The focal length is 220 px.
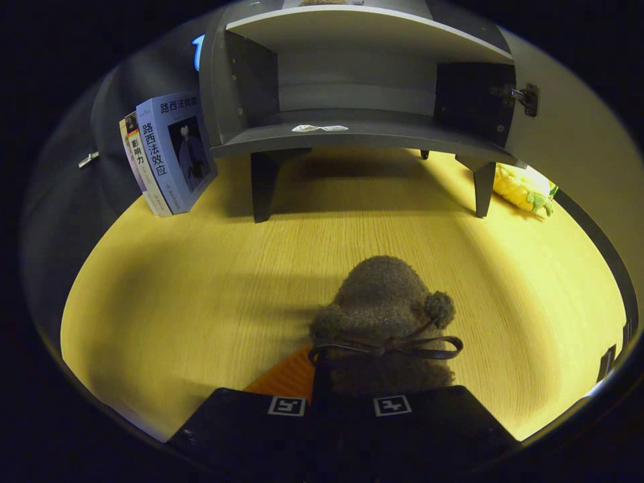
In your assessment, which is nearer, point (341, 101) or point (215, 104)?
point (215, 104)

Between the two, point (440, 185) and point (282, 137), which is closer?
point (282, 137)

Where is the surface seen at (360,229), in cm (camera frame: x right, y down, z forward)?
(4.5, -1.6, 25.5)

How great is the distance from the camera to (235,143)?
17.8 centimetres

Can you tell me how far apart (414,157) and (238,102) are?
395 mm

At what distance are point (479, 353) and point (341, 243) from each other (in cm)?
19.0

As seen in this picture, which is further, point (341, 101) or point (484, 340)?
point (341, 101)

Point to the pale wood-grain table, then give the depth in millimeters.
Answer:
(177,288), 195 millimeters

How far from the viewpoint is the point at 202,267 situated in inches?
8.56

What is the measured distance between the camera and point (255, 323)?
0.169 meters

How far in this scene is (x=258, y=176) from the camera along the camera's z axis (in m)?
0.253

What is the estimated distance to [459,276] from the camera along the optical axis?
0.192 metres

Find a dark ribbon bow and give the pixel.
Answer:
(389, 345)

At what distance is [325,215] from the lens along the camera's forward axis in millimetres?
278

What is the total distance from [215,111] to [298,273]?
20.5 centimetres

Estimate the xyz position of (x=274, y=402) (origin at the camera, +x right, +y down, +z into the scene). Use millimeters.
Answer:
(-21, 71, 61)

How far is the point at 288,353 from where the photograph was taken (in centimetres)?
14.9

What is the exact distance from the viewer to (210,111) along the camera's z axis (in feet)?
0.515

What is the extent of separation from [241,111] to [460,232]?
33.0 cm
